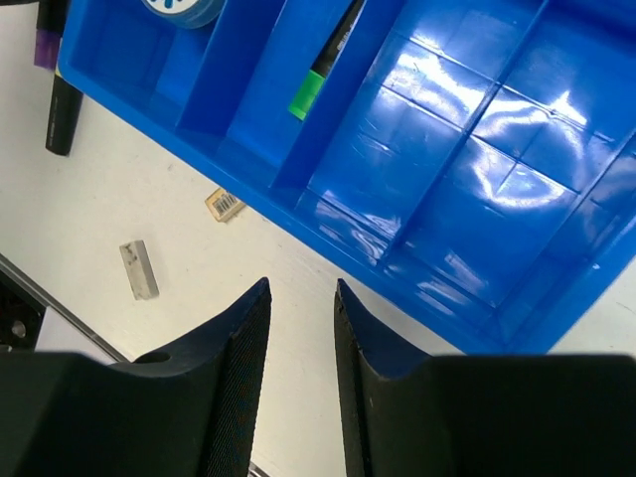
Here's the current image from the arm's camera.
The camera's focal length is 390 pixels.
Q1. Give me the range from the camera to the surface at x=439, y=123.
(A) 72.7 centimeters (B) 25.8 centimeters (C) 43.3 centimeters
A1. (B)

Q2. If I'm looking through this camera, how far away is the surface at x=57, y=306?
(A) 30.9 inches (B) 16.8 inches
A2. (B)

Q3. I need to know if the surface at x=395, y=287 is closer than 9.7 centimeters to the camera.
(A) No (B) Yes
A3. (A)

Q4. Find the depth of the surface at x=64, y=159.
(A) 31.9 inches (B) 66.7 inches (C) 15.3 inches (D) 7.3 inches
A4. (C)

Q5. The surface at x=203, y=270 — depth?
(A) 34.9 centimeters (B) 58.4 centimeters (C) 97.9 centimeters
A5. (A)

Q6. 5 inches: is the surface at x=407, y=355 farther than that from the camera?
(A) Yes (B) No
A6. (B)

